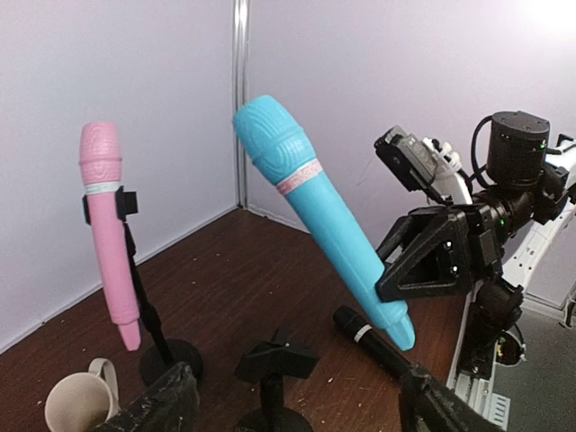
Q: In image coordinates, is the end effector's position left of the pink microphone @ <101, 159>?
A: No.
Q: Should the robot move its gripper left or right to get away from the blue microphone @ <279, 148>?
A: right
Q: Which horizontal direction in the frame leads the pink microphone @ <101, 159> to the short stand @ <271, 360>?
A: right
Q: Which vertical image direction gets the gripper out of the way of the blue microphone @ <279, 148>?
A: down
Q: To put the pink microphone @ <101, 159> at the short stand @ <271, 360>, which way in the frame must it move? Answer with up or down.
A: down
